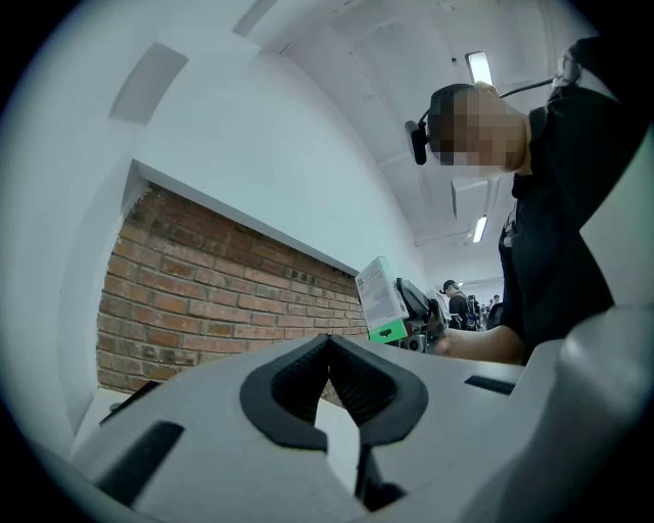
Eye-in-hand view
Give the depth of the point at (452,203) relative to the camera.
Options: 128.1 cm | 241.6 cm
241.6 cm
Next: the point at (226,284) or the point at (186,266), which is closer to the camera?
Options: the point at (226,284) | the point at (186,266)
the point at (186,266)
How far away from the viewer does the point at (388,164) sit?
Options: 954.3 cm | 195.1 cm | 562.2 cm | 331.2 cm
195.1 cm
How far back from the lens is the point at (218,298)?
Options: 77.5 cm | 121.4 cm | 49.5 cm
49.5 cm
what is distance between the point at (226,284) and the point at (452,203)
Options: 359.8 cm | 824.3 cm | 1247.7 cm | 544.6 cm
359.8 cm
